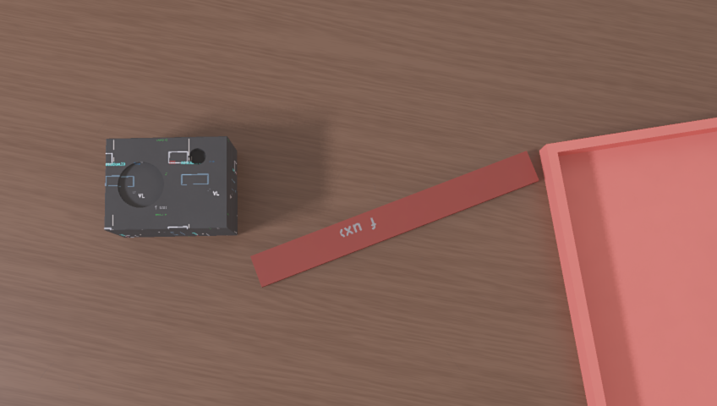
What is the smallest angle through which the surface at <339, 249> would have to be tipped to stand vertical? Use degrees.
90
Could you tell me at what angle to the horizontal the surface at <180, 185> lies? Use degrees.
0
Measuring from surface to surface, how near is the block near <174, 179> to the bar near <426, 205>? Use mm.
19
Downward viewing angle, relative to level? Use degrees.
82
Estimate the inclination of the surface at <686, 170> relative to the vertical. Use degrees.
90
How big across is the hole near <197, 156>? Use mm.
11
